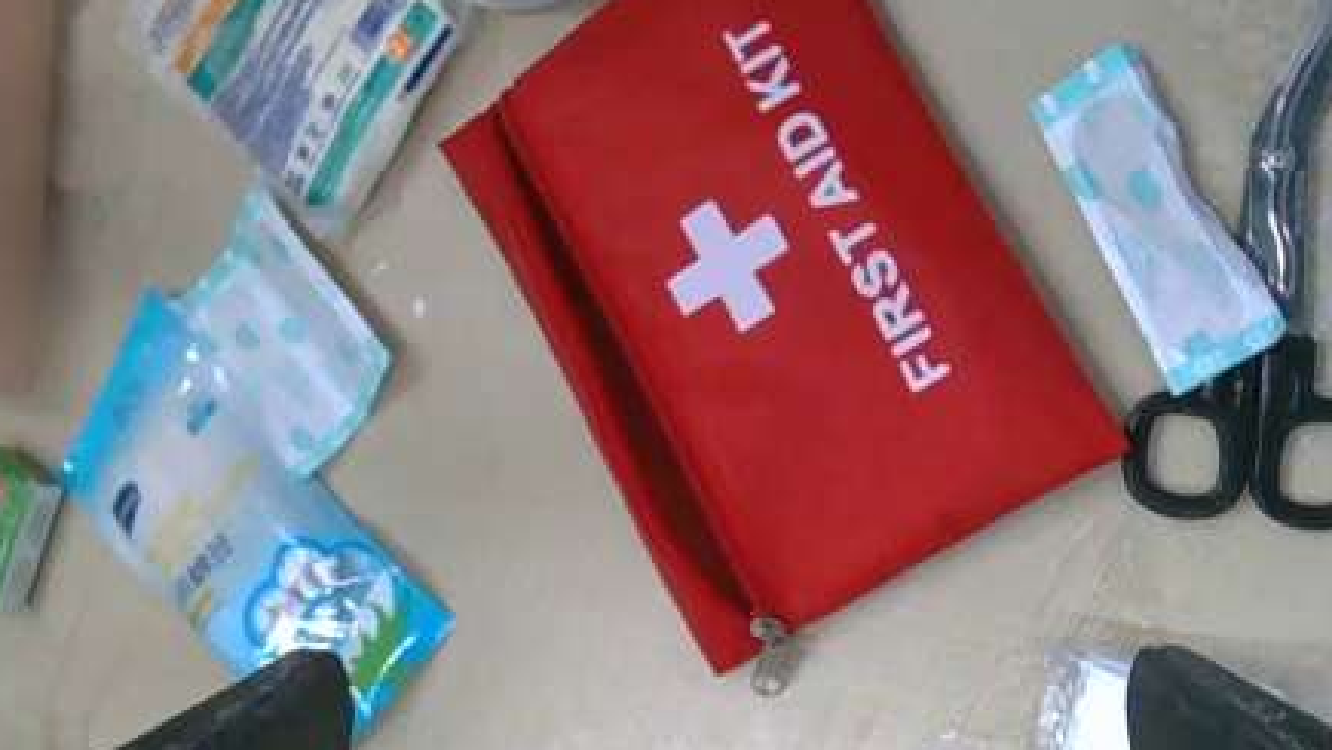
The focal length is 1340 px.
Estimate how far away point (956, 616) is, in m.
0.372
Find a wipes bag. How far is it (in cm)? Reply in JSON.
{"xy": [234, 531], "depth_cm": 46.0}
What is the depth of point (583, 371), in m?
0.387
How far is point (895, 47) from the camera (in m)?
0.369
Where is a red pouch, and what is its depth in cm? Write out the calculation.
Pixel: (819, 362)
Endpoints: (568, 372), (958, 159)
Size in the image = sqrt((958 - 568)^2 + (372 - 159)^2) = 444 px
True size: about 12.5 cm
Depth = focal length * true size / size in the image = 1340 * 12.5 / 444 = 37.7 cm
